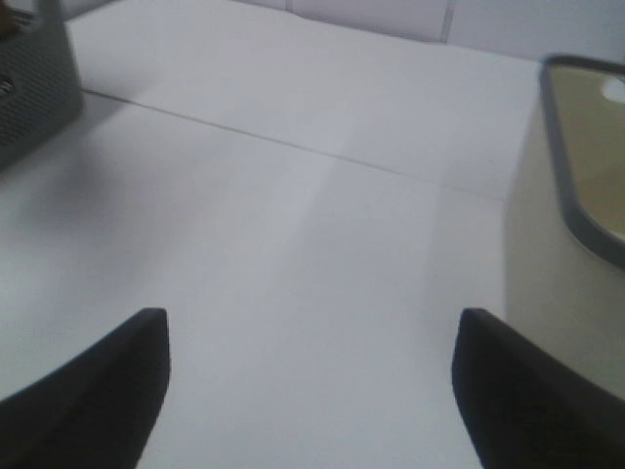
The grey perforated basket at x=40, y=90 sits 0.427 metres from the gripper's fingertips.
